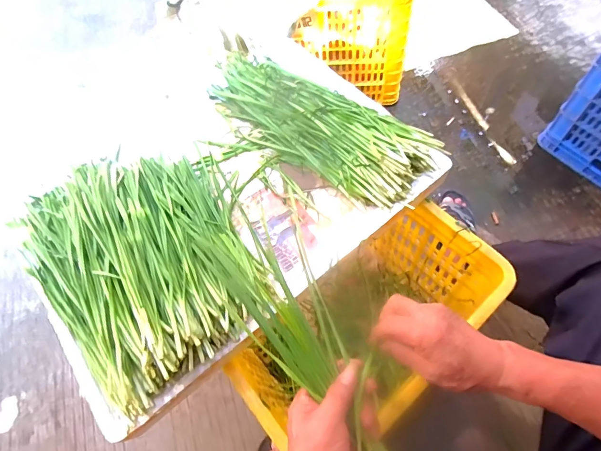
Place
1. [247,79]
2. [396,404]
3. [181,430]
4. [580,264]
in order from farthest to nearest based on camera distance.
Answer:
1. [181,430]
2. [247,79]
3. [580,264]
4. [396,404]

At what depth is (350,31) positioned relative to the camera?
0.97 metres

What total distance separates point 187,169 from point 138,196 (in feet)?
0.35

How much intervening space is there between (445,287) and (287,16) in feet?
3.56

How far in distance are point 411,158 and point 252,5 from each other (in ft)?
3.42

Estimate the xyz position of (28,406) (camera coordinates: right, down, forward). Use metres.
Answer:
(-0.609, 0.407, 0.863)

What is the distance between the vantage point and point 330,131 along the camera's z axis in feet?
1.84

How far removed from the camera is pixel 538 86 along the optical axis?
119.4 cm

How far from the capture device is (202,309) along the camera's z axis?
44.9 cm

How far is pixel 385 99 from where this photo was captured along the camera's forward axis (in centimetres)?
114.6

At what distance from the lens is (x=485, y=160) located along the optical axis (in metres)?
1.03

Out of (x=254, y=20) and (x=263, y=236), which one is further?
(x=254, y=20)

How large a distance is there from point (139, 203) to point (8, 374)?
2.267ft

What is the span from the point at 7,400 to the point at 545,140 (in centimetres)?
151.7

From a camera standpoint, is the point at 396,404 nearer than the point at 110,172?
Yes

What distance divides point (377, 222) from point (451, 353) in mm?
222

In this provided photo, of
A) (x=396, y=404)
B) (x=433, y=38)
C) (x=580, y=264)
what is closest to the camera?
(x=396, y=404)

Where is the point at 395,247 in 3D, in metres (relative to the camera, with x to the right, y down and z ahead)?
(0.210, 0.049, 0.782)

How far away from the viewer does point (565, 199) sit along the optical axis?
36.64 inches

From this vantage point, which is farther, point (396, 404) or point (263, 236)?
point (263, 236)

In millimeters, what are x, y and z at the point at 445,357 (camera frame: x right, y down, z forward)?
(146, 133, 355)

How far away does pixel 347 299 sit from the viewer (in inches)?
28.51

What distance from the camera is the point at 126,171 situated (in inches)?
22.92
